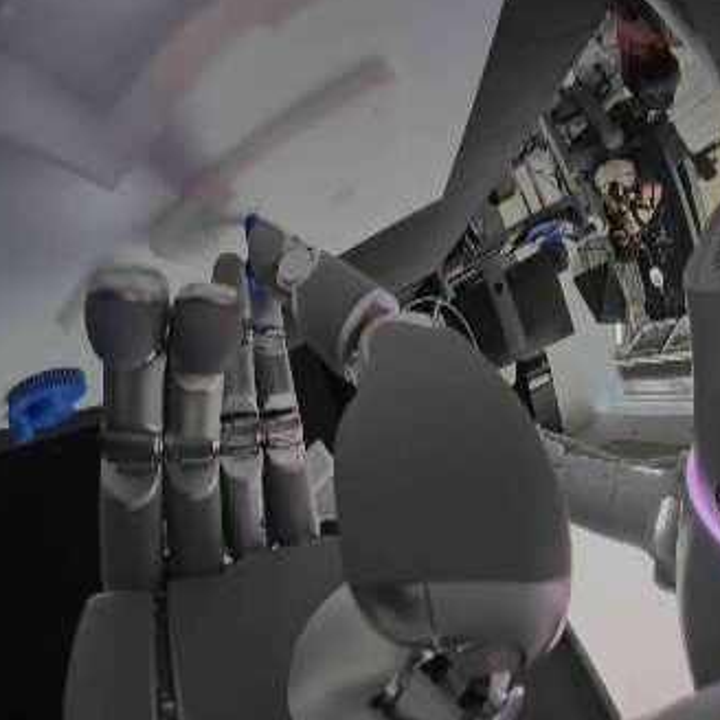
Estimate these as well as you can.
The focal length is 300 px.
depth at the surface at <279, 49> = 2.5 in
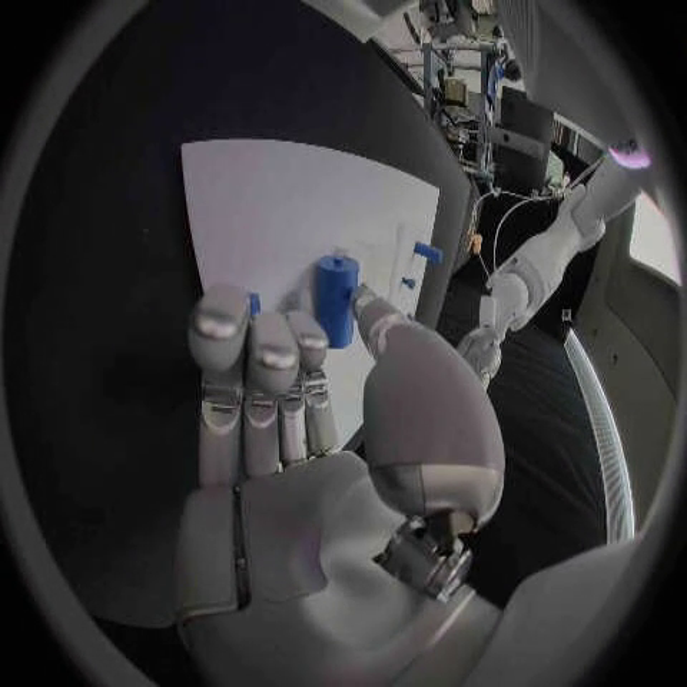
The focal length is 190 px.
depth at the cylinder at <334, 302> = 5.8 in
